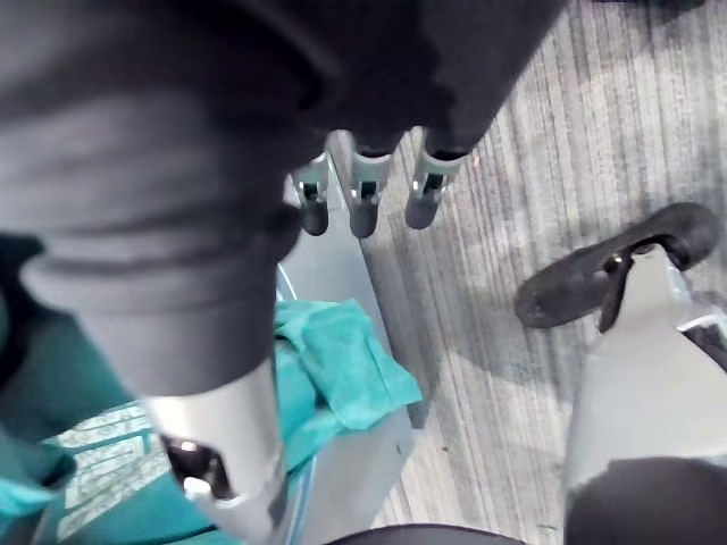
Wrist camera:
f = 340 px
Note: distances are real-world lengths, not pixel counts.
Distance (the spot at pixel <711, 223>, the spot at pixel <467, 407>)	14.1 inches.
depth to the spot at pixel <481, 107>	3.3 inches.
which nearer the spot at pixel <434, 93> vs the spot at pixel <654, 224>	The spot at pixel <434, 93>.
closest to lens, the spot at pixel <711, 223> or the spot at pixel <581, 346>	The spot at pixel <711, 223>.
